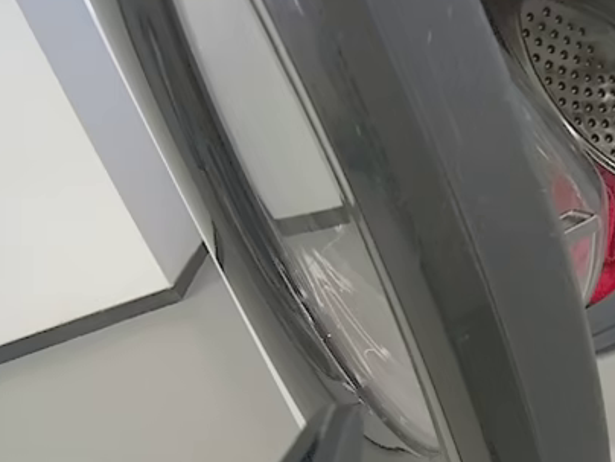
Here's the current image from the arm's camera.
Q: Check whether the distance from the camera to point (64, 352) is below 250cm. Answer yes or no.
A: yes
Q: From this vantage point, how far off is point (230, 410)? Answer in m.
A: Point (230, 410) sits about 1.145m away.
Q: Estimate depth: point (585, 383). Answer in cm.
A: I'd say 13.8cm.
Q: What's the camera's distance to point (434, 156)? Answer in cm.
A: Roughly 12.8cm.
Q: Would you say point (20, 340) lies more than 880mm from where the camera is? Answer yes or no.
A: yes
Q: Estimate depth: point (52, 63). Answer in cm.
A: 158.1cm or so.
